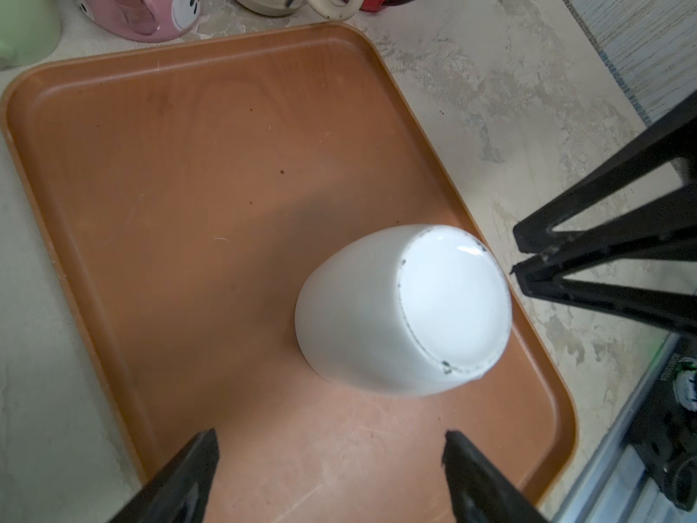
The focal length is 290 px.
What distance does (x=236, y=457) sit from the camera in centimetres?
16.1

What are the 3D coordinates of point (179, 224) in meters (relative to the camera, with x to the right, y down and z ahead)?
(-0.107, -0.022, 0.177)

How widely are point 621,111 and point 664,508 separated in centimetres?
42.8

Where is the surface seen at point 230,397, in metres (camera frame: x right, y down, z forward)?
(-0.068, 0.073, 0.167)

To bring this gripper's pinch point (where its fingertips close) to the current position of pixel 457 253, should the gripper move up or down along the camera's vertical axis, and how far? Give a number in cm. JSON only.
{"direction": "up", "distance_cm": 5.1}

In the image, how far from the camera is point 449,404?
217mm

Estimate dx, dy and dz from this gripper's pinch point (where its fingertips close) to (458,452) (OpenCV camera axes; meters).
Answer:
(0.038, 0.002, -0.010)

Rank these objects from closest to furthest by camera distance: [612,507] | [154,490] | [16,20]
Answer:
[154,490], [16,20], [612,507]

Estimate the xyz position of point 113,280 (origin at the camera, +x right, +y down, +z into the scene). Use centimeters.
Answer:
(-13.3, 1.0, 15.8)

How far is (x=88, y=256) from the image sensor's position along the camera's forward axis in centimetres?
15.5

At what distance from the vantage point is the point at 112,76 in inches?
7.12

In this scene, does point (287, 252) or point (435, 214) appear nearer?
point (287, 252)

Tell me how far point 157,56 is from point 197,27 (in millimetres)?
50

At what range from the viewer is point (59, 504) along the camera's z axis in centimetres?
13.3

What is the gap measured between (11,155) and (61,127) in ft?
0.10

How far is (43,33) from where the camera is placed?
16.1 cm

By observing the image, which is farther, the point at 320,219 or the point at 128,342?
the point at 320,219

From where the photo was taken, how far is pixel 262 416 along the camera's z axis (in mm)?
171

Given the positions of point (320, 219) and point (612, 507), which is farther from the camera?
point (612, 507)

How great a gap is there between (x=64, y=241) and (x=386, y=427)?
0.22 metres

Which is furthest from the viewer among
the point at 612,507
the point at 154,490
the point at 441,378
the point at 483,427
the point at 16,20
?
the point at 612,507

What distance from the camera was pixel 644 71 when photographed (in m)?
0.46

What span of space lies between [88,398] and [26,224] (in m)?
0.10

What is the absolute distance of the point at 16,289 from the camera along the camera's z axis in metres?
0.14

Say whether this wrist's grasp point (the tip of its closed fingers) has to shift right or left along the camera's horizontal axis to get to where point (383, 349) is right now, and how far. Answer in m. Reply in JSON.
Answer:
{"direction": "right", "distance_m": 0.019}

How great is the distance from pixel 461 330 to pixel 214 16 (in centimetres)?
28.1

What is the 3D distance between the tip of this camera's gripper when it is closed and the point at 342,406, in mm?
101
